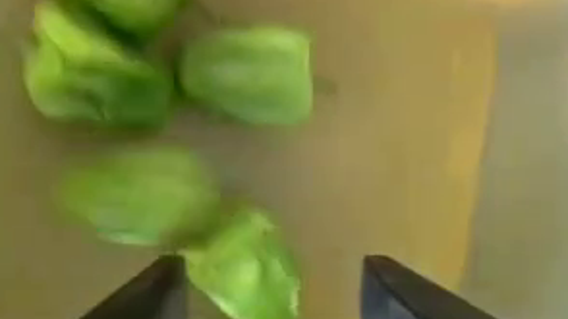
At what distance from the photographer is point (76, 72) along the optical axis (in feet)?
0.412

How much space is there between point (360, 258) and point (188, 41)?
82 mm

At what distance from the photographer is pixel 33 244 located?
14.8cm

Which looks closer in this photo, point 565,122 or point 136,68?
point 136,68

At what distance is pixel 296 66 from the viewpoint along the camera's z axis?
15.4 cm

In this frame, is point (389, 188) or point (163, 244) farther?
point (389, 188)

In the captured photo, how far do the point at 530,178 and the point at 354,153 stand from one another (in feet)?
0.185

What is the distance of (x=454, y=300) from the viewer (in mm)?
88

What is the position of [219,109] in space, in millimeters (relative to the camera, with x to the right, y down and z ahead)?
(-17, -13, 157)

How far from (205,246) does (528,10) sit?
0.127m

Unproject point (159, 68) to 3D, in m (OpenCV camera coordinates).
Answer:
(-0.030, -0.022, 0.150)

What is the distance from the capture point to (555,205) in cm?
19.2

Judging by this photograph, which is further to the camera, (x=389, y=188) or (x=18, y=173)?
(x=389, y=188)

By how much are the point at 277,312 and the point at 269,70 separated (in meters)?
0.059

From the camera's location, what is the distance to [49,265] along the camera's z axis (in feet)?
0.491

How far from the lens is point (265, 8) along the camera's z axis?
17.1cm

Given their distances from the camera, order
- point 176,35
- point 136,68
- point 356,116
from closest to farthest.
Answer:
1. point 136,68
2. point 176,35
3. point 356,116

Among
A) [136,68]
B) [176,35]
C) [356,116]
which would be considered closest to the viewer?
[136,68]

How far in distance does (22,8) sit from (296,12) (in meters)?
0.074

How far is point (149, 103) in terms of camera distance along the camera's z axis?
0.146 m

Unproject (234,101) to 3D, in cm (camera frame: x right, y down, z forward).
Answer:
(-1.2, -1.4, 15.4)

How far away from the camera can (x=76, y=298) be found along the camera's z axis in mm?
153

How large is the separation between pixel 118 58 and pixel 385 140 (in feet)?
0.297
